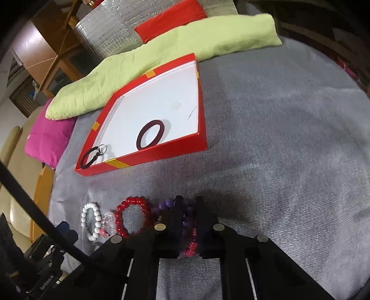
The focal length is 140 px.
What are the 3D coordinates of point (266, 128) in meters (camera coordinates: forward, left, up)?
(0.140, -0.089, 0.039)

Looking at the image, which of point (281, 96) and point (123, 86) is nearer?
point (281, 96)

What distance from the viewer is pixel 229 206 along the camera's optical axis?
11.8 cm

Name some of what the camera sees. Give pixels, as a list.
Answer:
- purple bracelet (166, 203)

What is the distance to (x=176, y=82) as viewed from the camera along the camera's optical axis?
255 mm

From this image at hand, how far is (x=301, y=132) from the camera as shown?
0.394 ft

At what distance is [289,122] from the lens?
13.2 centimetres

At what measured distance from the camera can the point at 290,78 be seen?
16.3 cm

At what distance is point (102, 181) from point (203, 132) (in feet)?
0.605

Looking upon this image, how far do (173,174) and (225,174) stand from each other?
5.7cm

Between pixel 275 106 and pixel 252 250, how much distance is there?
0.170 meters

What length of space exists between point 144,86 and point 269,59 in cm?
30.7

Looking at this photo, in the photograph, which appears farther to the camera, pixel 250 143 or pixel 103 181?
pixel 103 181

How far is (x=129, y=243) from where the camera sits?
0.068 metres

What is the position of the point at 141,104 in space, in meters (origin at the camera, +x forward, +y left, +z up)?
(0.265, 0.095, 0.119)

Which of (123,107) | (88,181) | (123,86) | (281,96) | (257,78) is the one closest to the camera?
(281,96)

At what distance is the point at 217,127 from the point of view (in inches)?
6.55

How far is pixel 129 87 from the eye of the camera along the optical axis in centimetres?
33.6
